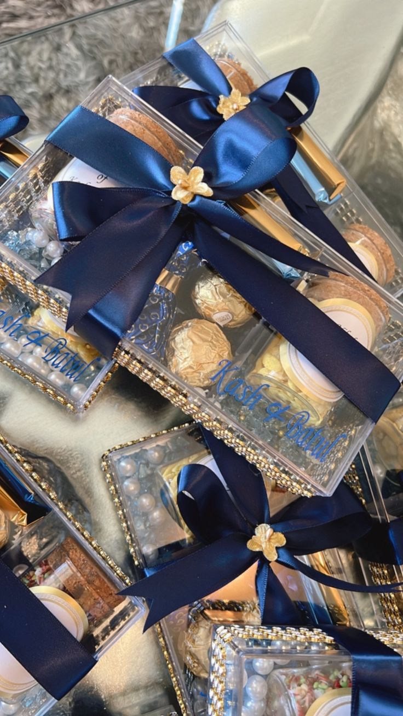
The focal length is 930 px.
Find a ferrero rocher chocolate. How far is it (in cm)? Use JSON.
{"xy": [197, 351], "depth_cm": 44.8}
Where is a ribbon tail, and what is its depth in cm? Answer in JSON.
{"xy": [194, 576], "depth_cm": 47.2}
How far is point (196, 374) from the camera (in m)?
0.45
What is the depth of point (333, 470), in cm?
45.9
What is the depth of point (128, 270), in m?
0.44
